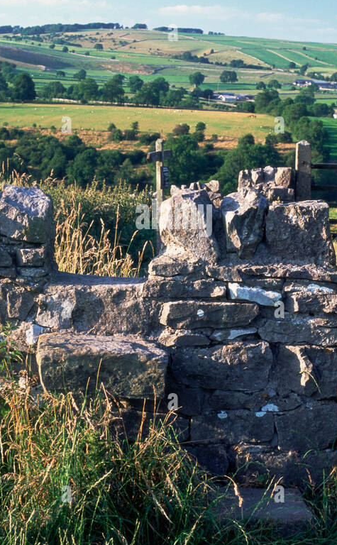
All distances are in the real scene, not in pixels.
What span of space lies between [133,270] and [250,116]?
80.8ft

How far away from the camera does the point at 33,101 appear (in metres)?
30.2

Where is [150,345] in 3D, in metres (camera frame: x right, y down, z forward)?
(-0.10, 0.41, 3.69)

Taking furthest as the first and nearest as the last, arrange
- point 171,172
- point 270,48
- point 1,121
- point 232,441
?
point 270,48 > point 1,121 > point 171,172 > point 232,441

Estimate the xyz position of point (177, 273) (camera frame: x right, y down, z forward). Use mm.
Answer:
(49, 4, 3752)

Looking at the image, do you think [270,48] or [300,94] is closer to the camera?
[300,94]

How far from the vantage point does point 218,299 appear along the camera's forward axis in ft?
12.4

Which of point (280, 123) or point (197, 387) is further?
point (280, 123)

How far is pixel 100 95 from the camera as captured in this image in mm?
32847

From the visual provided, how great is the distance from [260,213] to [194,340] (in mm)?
824

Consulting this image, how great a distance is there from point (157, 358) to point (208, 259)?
2.11ft

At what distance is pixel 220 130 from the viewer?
26666mm

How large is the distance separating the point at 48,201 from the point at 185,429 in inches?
61.8

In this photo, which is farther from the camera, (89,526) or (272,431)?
(272,431)

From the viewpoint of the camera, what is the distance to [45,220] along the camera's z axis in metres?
3.86

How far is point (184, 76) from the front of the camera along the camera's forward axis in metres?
42.2

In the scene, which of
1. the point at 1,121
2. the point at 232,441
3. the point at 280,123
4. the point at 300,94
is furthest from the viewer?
the point at 300,94

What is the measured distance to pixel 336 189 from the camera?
544cm

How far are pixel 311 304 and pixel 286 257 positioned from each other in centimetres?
31

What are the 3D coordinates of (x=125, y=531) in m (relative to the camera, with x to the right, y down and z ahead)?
(-0.21, 1.24, 3.19)

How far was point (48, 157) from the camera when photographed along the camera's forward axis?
19.9 m

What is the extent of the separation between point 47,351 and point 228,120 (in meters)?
26.0

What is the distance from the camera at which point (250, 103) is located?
33.9m
